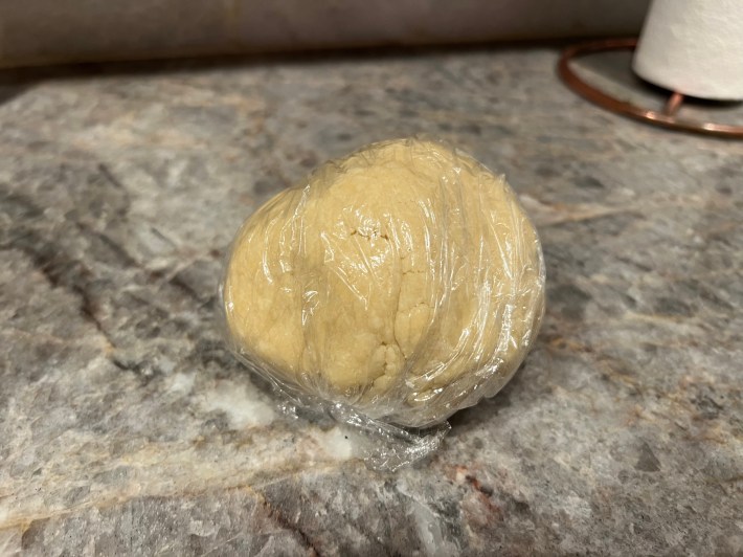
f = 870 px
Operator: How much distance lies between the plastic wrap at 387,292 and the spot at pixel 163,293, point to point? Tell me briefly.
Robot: Straight line: 5.6 inches.
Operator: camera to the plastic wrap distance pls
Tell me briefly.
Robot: Close to 12.9 inches.
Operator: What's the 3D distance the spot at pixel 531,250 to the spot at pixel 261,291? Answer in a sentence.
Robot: It's about 4.4 inches.
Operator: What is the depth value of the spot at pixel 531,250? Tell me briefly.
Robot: About 14.0 inches.
